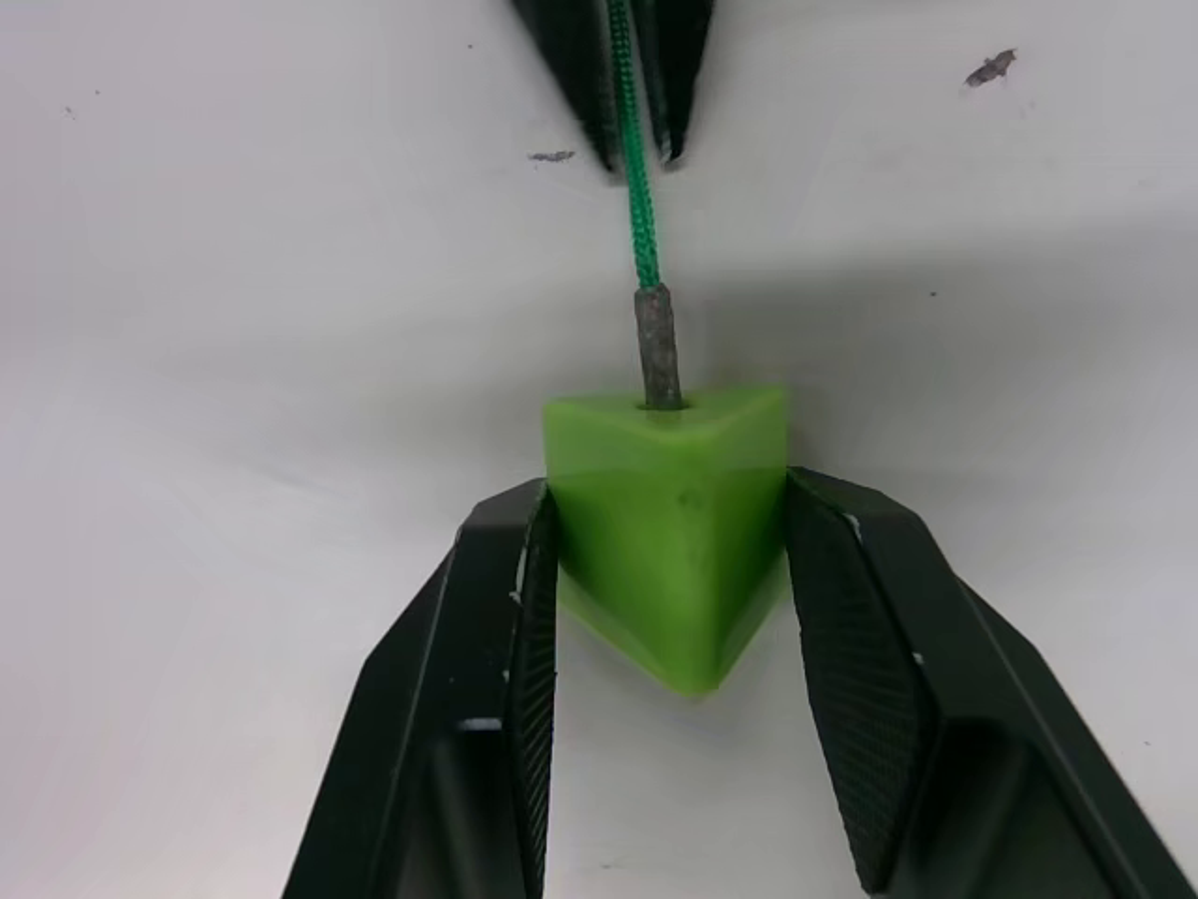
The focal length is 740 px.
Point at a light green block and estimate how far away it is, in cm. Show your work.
Position in the image: (665, 515)
Edge pixels: (666, 412), (681, 691)
Span in pixels = √((681 - 666)² + (691 - 412)²) = 279 px
True span ≈ 3.2 cm
Distance = focal length × true span / span in pixels = 740 × 3.2 / 279 = 8.5 cm
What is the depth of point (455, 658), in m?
0.06
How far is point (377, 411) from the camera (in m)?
0.11
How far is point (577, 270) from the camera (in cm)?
9.8
